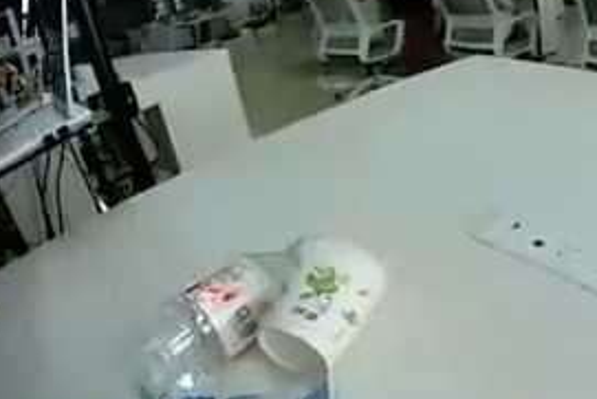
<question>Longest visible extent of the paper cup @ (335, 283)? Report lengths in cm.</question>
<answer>Approx. 9 cm.</answer>
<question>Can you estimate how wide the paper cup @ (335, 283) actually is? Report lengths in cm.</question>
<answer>Approx. 5 cm.</answer>
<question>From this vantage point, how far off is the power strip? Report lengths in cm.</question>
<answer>Approx. 40 cm.</answer>
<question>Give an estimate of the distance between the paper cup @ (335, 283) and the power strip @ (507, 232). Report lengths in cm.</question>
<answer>Approx. 19 cm.</answer>
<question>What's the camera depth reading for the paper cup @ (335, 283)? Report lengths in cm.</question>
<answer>Approx. 30 cm.</answer>
